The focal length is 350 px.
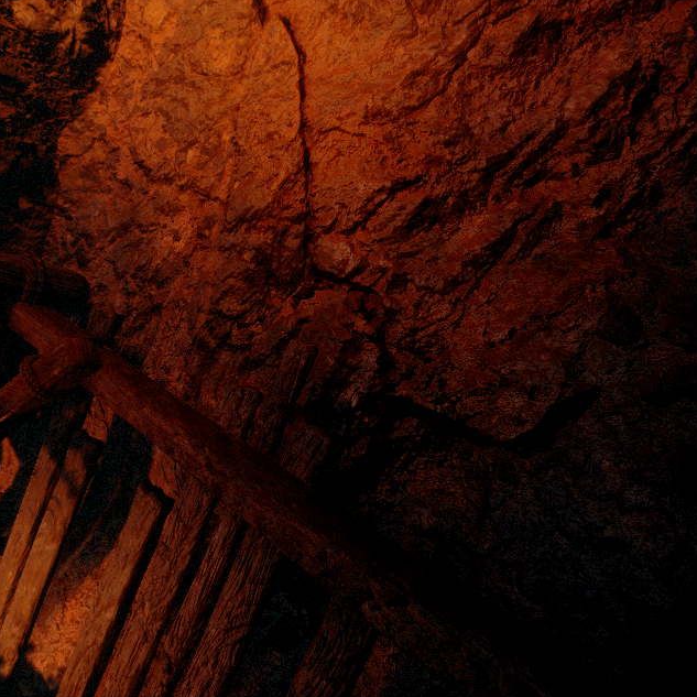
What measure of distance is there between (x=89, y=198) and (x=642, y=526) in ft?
13.8

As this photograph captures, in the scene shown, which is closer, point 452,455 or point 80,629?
point 452,455

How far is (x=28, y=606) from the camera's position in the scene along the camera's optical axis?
247 cm

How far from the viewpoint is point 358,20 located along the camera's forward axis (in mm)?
2209

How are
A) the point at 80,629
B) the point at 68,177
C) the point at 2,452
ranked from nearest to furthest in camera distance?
the point at 80,629
the point at 68,177
the point at 2,452

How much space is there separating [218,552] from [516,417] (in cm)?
169

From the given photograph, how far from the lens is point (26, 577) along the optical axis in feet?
8.20

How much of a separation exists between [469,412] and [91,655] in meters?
2.73

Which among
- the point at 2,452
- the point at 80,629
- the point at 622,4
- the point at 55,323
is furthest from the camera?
the point at 2,452

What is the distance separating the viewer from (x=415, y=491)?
1868 millimetres

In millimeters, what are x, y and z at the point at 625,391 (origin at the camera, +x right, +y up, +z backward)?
(1086, -169, -1374)

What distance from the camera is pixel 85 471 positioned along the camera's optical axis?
7.75 ft

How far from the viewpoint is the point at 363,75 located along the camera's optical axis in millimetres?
2105

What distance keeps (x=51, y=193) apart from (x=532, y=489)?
162 inches

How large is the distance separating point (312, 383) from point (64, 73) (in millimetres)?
3104

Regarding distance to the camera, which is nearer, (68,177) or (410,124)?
(410,124)

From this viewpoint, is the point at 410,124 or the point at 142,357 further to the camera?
the point at 142,357

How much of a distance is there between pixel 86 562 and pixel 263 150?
3289 mm

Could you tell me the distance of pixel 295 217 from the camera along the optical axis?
2.17 metres

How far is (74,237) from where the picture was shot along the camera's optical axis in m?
3.06

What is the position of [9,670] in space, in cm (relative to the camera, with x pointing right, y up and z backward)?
(-240, -227, -250)

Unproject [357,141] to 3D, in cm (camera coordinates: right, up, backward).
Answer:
(5, 115, -197)

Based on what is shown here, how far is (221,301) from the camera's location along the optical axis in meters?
2.38
